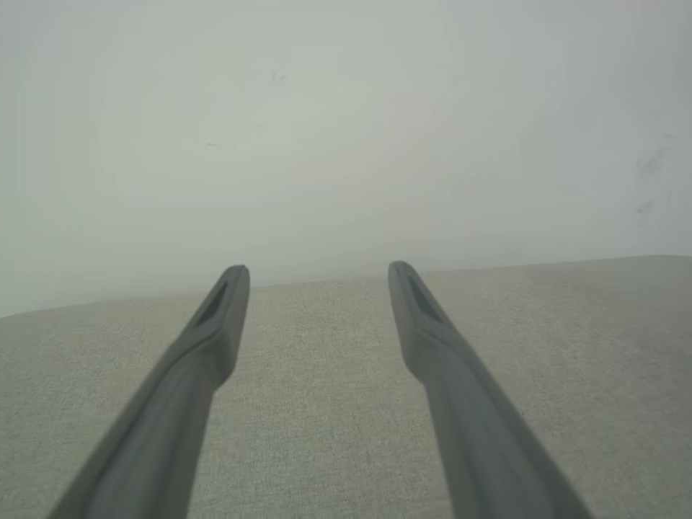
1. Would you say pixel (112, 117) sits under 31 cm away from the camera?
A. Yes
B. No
B.
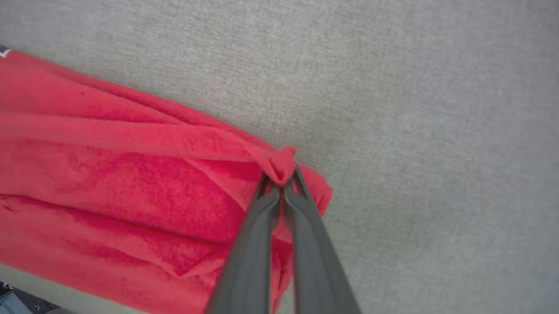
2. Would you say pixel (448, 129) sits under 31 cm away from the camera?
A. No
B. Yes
B.
